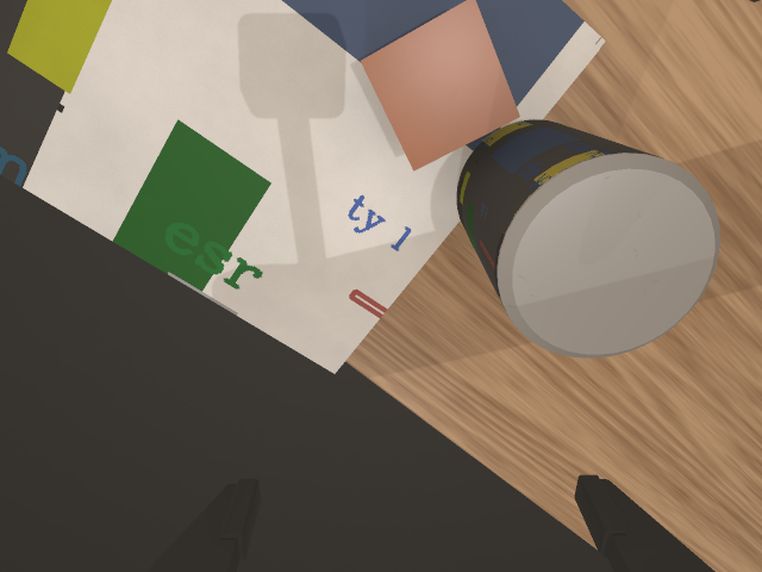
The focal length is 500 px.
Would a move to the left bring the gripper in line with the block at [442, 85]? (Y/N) N
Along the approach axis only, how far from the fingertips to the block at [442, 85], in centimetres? Roughly 11 centimetres.
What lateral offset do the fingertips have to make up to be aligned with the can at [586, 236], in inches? My estimate is 2 inches to the right.
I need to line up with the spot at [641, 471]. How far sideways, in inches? Something like 7 inches to the right.
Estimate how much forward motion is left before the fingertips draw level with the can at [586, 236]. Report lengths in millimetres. The can at [586, 236] is 46 millimetres ahead.
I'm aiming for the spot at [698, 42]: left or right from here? Going by the photo, right.
